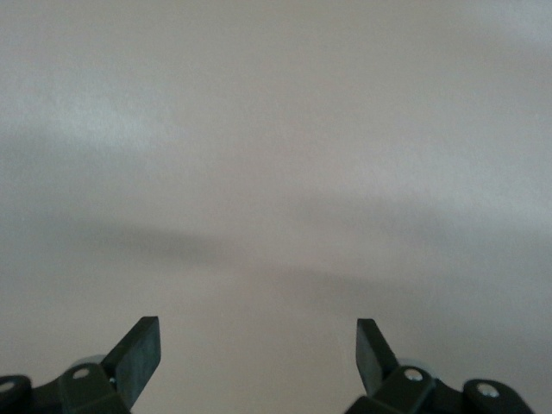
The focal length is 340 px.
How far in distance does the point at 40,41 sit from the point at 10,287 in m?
0.225

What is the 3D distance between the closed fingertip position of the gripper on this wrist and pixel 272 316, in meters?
0.166

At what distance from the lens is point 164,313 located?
0.320m

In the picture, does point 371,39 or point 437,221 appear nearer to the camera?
point 371,39

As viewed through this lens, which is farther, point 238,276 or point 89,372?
point 238,276

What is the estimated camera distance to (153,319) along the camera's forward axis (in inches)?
5.78

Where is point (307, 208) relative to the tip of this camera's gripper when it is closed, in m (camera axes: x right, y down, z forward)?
(0.037, -0.064, 0.150)

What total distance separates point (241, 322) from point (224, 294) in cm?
3.2

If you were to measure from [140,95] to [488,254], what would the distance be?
36.3 cm

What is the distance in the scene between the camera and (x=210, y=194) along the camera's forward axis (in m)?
0.309

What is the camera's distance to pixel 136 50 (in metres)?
0.292

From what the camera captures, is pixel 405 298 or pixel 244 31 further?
pixel 405 298

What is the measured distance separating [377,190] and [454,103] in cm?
10.7

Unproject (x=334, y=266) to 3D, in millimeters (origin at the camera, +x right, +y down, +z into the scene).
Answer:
(53, 54, 322)

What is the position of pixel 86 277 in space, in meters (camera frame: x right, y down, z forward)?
(-0.181, 0.063, 0.313)

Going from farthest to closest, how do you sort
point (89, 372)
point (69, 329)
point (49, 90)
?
point (69, 329) → point (49, 90) → point (89, 372)

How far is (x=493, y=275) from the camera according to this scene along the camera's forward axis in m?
0.330

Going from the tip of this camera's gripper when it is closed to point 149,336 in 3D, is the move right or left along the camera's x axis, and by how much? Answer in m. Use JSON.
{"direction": "left", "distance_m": 0.044}

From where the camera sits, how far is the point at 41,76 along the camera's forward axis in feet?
0.955

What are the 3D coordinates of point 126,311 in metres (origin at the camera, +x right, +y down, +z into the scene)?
(-0.146, 0.097, 0.319)

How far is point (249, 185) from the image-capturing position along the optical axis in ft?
1.017

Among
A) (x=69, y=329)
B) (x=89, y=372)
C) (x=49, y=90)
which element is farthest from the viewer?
(x=69, y=329)

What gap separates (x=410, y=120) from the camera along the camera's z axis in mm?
309

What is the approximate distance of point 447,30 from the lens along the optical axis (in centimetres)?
30.1

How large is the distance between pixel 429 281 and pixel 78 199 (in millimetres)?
342

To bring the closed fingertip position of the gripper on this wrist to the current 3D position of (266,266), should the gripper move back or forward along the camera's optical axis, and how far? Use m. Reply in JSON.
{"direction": "forward", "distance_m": 0.155}

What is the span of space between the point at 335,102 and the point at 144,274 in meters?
0.240
